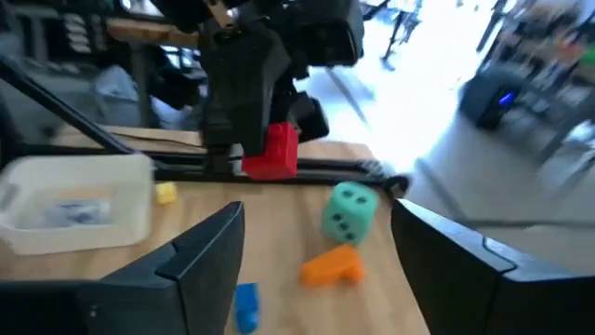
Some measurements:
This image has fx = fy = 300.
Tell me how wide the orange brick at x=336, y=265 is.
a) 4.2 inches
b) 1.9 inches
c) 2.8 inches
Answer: b) 1.9 inches
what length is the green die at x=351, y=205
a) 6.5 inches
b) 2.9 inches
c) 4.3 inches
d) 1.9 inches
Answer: c) 4.3 inches
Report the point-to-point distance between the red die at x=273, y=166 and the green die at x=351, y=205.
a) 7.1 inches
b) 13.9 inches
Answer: b) 13.9 inches
